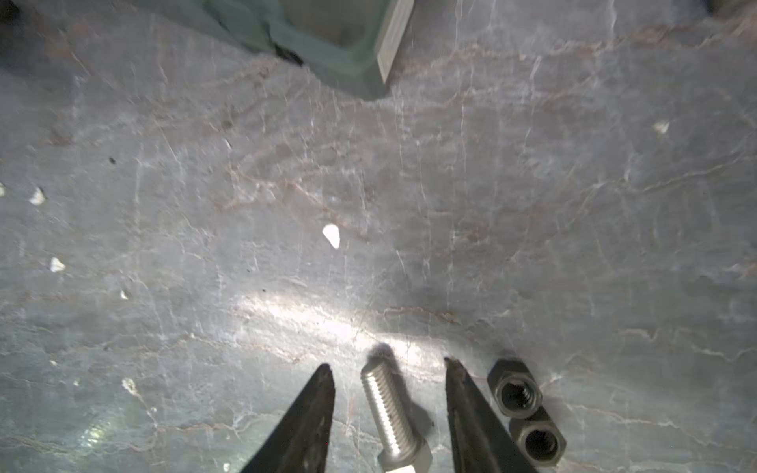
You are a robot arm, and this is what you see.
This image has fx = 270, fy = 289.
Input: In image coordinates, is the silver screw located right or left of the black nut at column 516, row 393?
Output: left
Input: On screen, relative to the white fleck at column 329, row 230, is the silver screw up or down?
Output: down
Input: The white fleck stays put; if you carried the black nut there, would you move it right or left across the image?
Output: left
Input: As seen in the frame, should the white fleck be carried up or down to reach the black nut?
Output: down
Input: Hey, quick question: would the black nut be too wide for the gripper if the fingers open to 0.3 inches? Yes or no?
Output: yes
